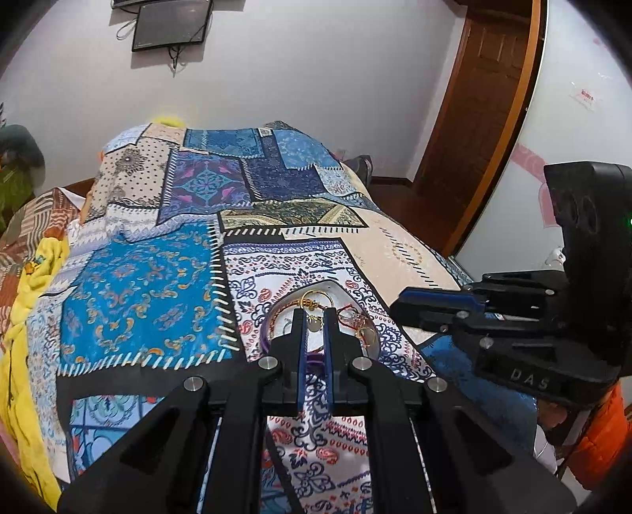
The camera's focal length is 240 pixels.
(1) Point (216, 129) to point (213, 200), how far?
A) 482 mm
B) 1032 mm
C) 2213 mm
D) 4743 mm
Solution: B
(2) Point (358, 429) to point (284, 290), how far?
A) 85 mm
B) 46 mm
C) 291 mm
D) 157 mm
Solution: D
(3) Point (396, 313) to point (196, 64), how far?
A) 3153 mm
B) 1451 mm
Solution: B
